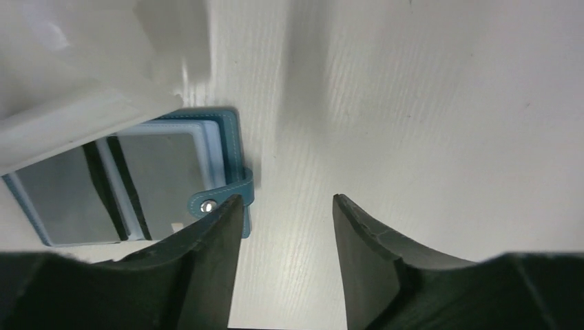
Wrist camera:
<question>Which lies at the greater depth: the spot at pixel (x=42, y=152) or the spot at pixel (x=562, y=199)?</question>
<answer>The spot at pixel (x=562, y=199) is the farther one.</answer>
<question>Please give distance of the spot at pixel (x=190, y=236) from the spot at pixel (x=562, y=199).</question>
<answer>Approximately 28.1 cm.</answer>
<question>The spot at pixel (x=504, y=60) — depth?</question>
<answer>Roughly 17.5 cm.</answer>
